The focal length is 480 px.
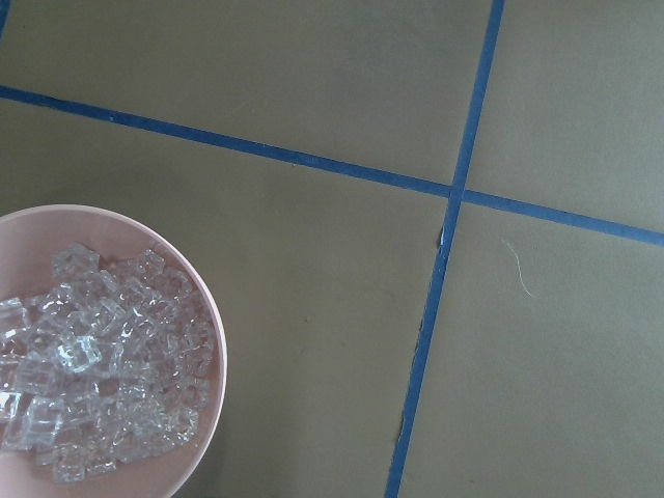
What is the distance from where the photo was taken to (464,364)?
1.264ft

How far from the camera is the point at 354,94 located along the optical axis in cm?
39.7

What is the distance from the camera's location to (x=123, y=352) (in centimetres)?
33.8

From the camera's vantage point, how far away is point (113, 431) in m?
0.34

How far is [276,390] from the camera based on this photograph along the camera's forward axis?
384mm

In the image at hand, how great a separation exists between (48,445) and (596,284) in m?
0.43

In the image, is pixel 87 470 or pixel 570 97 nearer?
pixel 87 470

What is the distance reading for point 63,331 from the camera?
0.34 m

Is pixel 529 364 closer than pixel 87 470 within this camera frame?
No

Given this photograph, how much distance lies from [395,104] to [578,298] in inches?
8.55

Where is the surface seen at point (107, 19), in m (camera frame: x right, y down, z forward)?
(-0.189, -0.192, 0.401)

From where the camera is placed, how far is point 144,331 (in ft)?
1.13

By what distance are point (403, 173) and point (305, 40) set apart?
138 millimetres

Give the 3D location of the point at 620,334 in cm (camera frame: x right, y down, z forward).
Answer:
(23.2, 7.1, 38.7)

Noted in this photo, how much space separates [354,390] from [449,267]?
0.412 feet

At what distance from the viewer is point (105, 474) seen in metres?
0.34

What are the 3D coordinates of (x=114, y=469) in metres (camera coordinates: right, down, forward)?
(-0.157, 0.159, 0.343)

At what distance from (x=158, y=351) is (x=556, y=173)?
13.42 inches

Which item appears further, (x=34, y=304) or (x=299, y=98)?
(x=299, y=98)

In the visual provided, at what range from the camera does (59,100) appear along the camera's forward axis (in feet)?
1.30

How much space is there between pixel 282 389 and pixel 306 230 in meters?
0.13
